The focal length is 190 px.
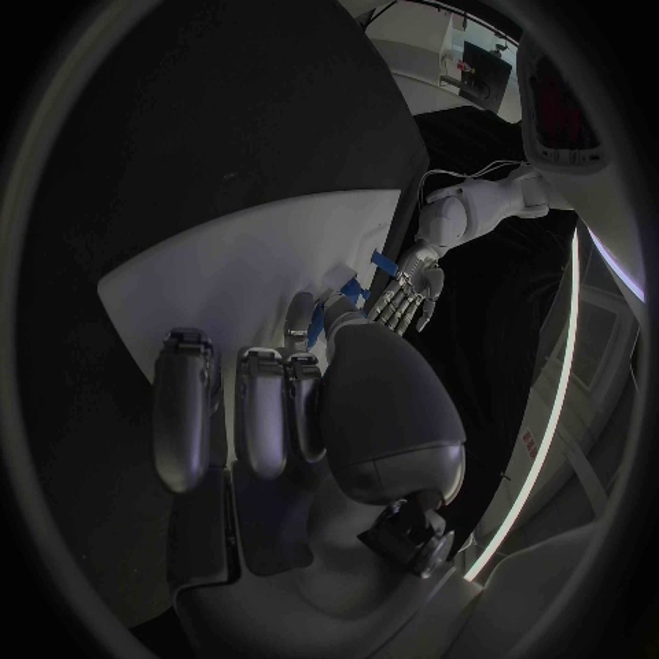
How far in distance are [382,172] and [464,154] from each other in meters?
1.173

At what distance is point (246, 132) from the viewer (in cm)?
5.7

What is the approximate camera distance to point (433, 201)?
34.0 cm

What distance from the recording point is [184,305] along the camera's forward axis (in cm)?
6.9

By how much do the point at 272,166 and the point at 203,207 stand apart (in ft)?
0.129

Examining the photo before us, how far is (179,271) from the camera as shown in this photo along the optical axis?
6.1 cm

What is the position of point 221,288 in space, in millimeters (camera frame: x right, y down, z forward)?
(-53, -17, 86)

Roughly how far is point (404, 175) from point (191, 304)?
0.388 metres

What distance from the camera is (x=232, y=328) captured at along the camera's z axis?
0.105m

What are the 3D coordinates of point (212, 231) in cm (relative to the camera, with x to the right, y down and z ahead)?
(-4.9, -3.4, 6.7)

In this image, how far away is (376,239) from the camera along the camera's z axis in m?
0.286

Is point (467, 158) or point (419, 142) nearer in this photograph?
point (419, 142)

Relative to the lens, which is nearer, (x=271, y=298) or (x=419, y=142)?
(x=271, y=298)

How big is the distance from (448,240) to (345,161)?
1.016 feet

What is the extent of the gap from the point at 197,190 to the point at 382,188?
0.244 meters

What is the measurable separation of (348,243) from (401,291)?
260 millimetres

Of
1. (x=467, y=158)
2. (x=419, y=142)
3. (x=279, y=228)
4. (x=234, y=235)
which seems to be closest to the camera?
(x=234, y=235)

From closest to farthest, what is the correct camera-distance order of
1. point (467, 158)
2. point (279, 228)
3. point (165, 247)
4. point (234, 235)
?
point (165, 247)
point (234, 235)
point (279, 228)
point (467, 158)

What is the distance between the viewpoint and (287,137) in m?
0.075

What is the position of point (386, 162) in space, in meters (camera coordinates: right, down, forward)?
(0.080, -0.174, 0.197)

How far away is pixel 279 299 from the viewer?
137 millimetres

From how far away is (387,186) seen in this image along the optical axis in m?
0.240

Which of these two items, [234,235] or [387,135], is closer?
[234,235]
